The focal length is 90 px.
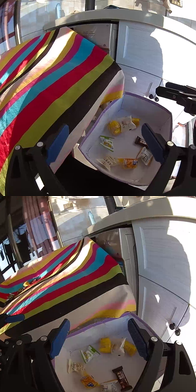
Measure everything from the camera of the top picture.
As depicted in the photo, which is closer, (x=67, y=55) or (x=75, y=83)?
(x=75, y=83)

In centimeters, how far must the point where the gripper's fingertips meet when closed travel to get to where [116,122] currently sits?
25.4

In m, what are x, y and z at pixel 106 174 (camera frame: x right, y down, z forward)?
(0.017, 0.187, 0.170)

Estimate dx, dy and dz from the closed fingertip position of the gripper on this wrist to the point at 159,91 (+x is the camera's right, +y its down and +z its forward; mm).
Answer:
(95, -48, 4)

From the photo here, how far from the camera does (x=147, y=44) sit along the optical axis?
322 mm

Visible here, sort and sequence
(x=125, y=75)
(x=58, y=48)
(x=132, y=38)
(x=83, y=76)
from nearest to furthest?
(x=83, y=76) < (x=132, y=38) < (x=58, y=48) < (x=125, y=75)

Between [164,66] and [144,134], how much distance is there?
15.81 inches

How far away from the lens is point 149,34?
0.933 feet

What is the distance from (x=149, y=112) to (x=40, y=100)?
418mm

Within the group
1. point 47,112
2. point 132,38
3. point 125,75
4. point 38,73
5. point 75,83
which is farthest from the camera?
point 125,75

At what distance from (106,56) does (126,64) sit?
0.154 meters

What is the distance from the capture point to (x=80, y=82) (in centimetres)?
24.4

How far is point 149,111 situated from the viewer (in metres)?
0.370

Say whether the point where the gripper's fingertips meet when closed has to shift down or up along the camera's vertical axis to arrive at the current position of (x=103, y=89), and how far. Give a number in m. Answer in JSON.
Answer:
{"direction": "up", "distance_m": 0.059}

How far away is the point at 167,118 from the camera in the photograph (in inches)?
12.23

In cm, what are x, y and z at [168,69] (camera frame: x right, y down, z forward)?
(32.7, -13.8, 33.0)

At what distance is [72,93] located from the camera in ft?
0.696

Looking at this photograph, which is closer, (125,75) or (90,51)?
(90,51)

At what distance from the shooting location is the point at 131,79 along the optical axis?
48.8 cm

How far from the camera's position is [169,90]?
4.62 inches

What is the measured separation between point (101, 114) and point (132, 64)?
30.5 centimetres

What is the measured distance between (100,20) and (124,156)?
0.614 meters

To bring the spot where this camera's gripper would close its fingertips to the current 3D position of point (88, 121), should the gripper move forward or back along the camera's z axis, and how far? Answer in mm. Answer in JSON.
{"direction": "forward", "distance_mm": 109}

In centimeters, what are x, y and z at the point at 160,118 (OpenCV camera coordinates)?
(27.9, 9.4, 34.5)

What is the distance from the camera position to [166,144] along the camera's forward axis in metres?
0.058

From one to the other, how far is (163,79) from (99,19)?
17.17 inches

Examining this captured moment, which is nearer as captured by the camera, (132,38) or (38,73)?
(38,73)
